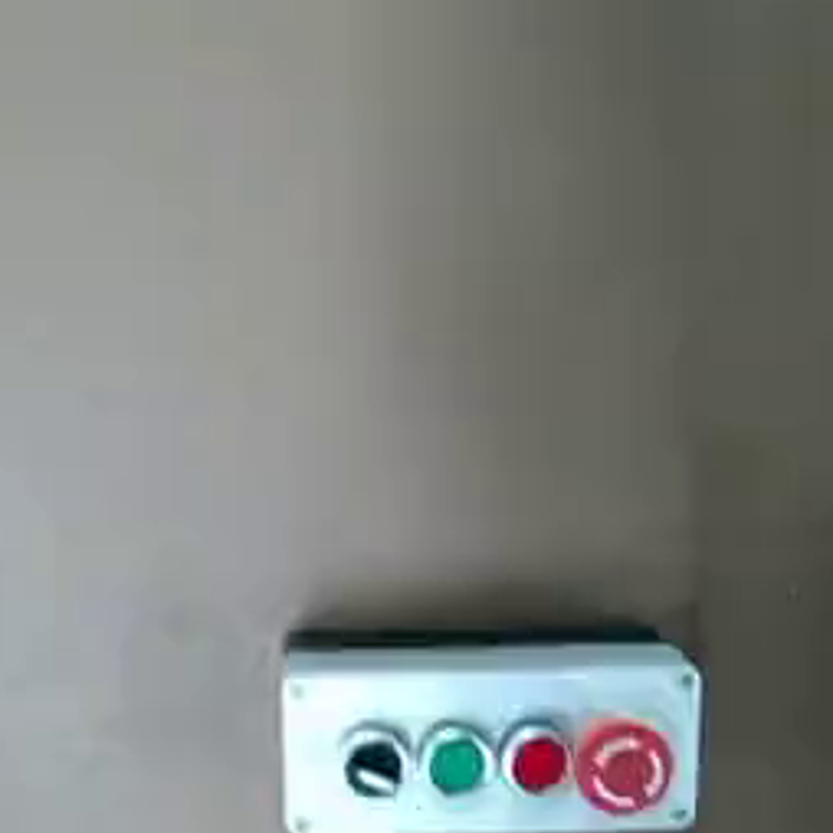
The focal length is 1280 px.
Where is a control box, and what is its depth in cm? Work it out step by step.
Position in the image: (408, 736)
Endpoints: (283, 739), (696, 739)
Apparent size = 696 - 283 = 413 px
Physical size ≈ 17.0 cm
Distance from the camera = focal length · physical size / apparent size = 1280 · 17.0 / 413 = 52.7 cm
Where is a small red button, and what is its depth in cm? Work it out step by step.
Position in the image: (628, 759)
Endpoints: (578, 769), (673, 769)
Apparent size = 673 - 578 = 95 px
Physical size ≈ 3.8 cm
Distance from the camera = focal length · physical size / apparent size = 1280 · 3.8 / 95 = 51.2 cm
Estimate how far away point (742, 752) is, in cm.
59.0
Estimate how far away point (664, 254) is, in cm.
54.6
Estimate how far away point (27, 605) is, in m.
0.576
